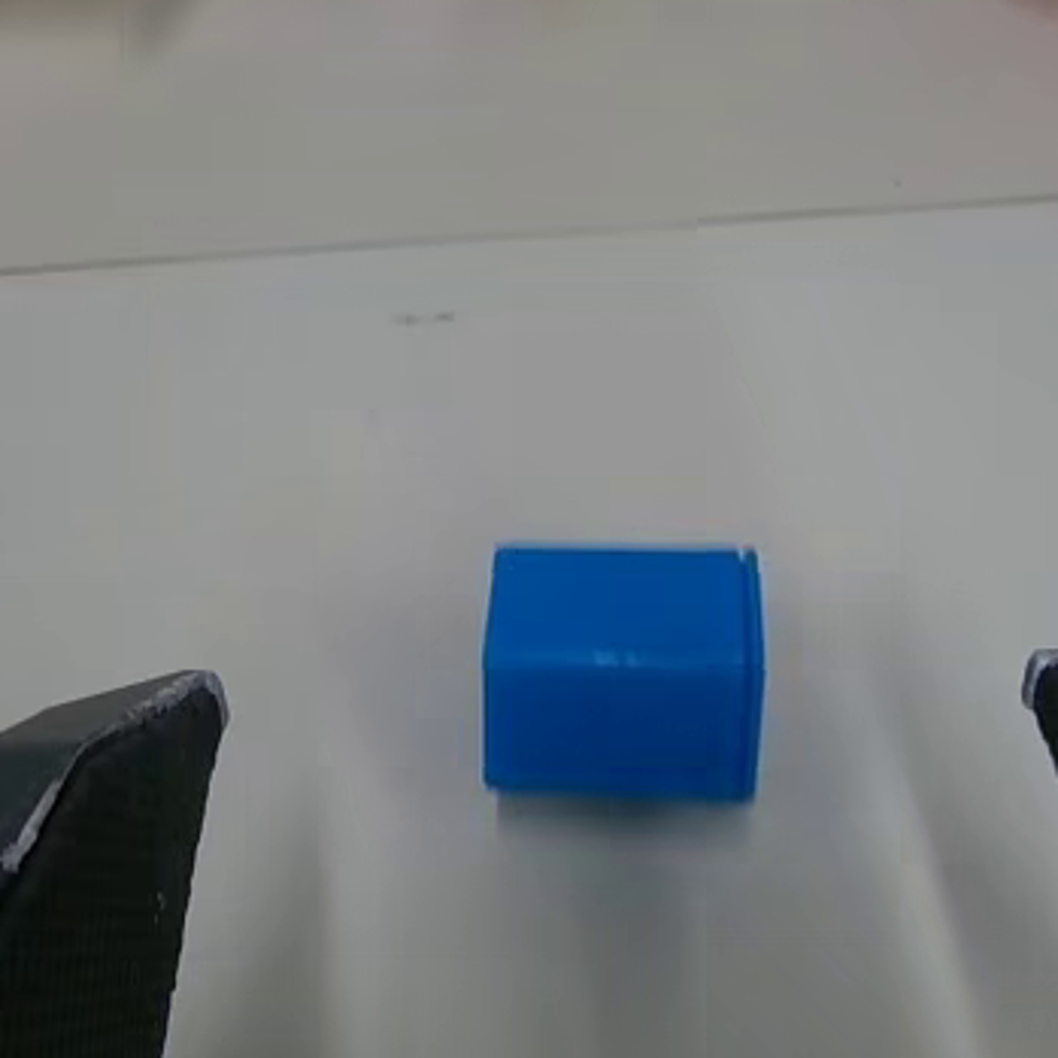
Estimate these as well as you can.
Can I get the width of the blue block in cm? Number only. 3.0
